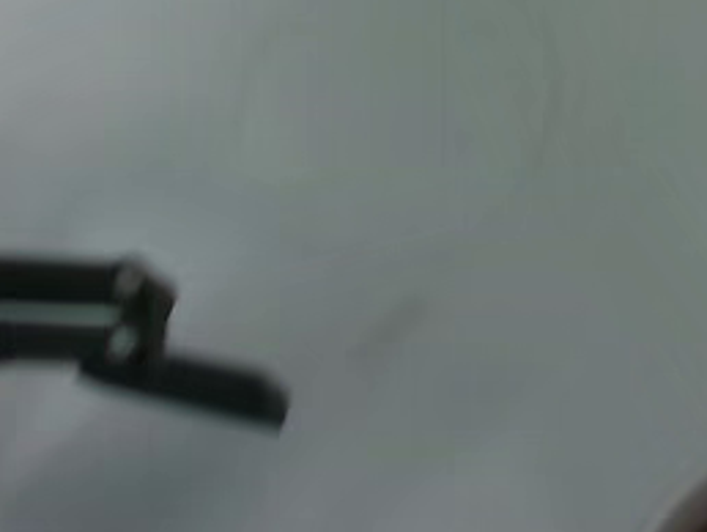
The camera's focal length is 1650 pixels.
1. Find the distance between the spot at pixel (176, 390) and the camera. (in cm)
28.2cm
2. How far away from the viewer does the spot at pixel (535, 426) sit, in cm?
35.6cm
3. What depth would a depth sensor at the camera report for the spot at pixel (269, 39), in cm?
40.8cm
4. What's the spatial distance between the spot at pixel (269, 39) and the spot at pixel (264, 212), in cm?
4.5cm
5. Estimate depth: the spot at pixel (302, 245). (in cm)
38.8cm
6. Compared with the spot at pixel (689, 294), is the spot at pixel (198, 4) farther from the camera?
yes
